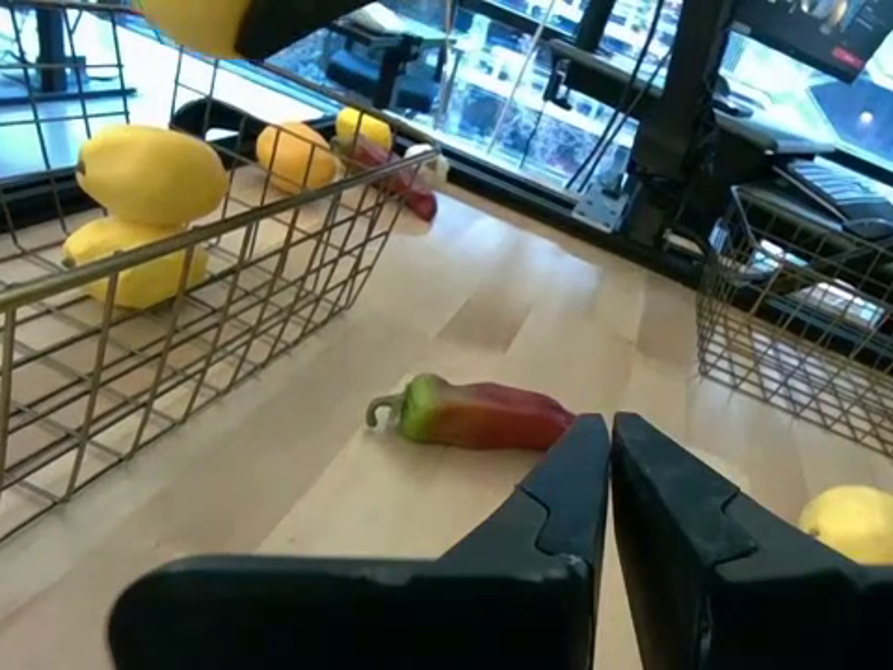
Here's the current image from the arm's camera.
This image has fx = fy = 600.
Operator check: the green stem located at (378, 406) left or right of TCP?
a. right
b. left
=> b. left
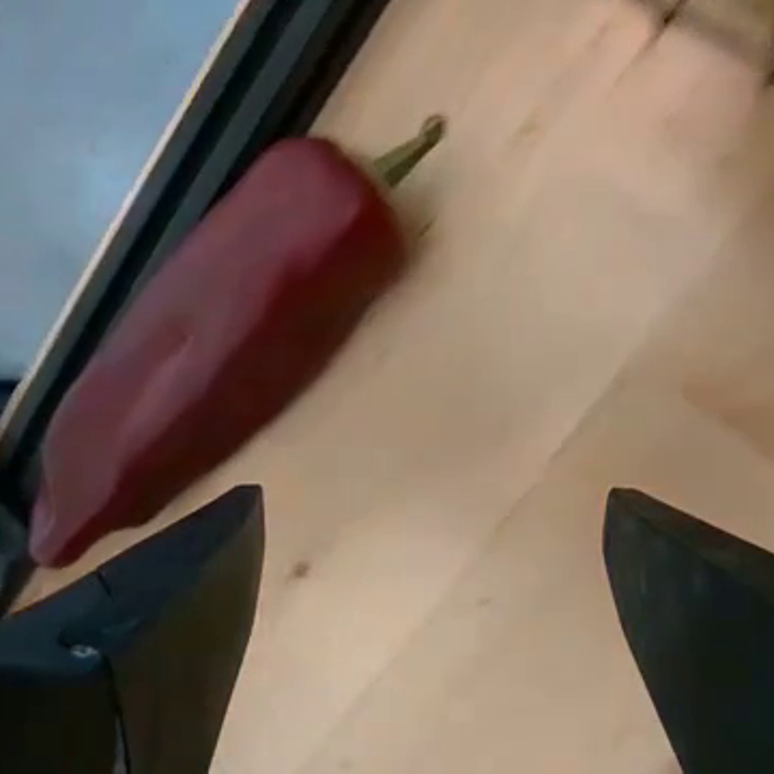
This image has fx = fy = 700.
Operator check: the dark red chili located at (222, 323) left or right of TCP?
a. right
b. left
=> b. left
